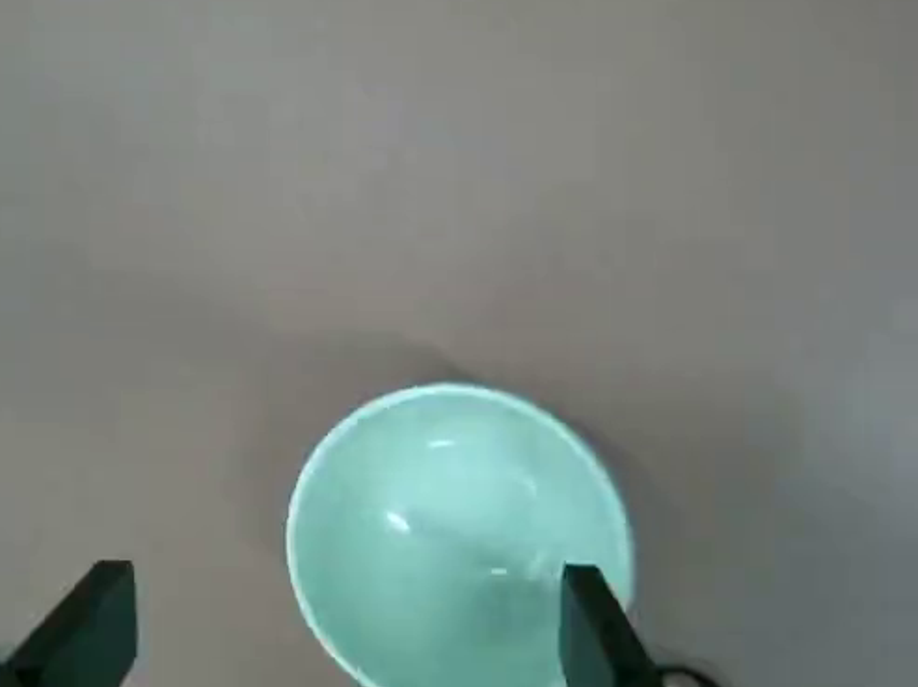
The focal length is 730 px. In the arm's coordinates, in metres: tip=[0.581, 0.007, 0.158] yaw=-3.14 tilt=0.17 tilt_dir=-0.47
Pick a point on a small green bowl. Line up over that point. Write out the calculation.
Small green bowl: at (444, 507)
Going straight down, the gripper lands at: (430, 443)
Offset right in the picture ≈ 0.005 m
Offset up in the picture ≈ -0.029 m
Picture right, in the arm's axes = (cos(yaw), sin(yaw)) = (cos(-3.14), sin(-3.14)) = (-1.000, -0.002)
Picture up, in the arm's axes = (-sin(yaw), cos(yaw)) = (0.002, -1.000)
Move = offset right · picture right + offset up · picture up = 0.005 · (-1.000, -0.002) + (-0.029) · (0.002, -1.000) = (-0.005, 0.029) m
Goal = tip + move = (0.581, 0.007) + (-0.005, 0.029) = (0.576, 0.036) m
Distance to move = √((-0.005)² + 0.029²) = 0.029 m
Already lined up (within 0.02 m)? 0.029 ≥ 0.02, so no
